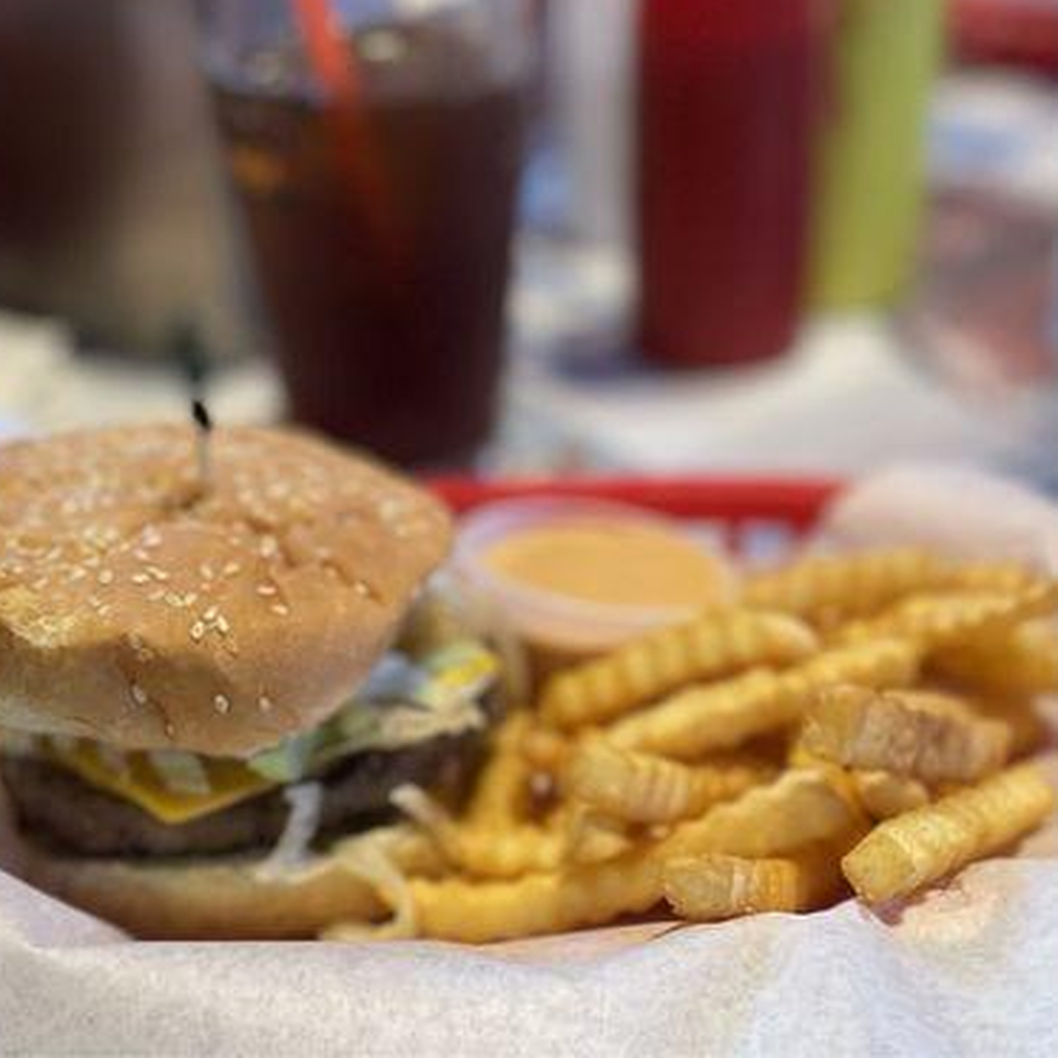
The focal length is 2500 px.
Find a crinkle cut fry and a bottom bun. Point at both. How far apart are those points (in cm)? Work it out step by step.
Crinkle cut fry: pixel (632, 868), depth ≈ 46.5 cm
Bottom bun: pixel (226, 891), depth ≈ 48.8 cm
Difference in the image plane ≈ 7.8 cm
Depth difference = 48.8 - 46.5 = 2.3 cm
Straight-line distance = √(difference in the image plane² + depth difference²) = √(7.8² + 2.3²) = 8.1 cm
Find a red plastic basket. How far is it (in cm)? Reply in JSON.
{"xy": [470, 496], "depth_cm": 63.3}
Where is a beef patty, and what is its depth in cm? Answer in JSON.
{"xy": [240, 823], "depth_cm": 49.0}
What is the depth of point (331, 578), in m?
0.48
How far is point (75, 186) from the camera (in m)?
0.77
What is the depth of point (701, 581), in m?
0.58
